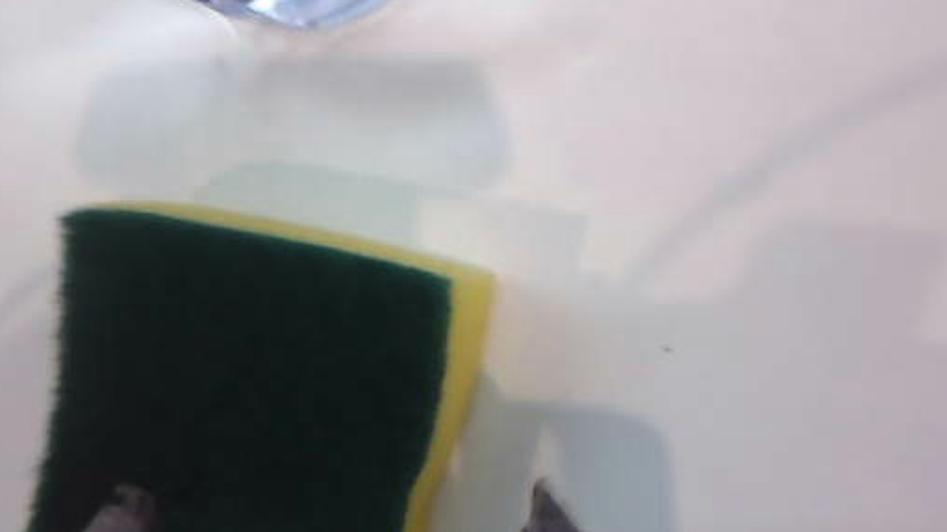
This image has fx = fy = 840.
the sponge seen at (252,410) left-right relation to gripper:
Left.
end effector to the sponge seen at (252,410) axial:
0.03 m.
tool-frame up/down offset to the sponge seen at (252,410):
Down: 0.02 m.
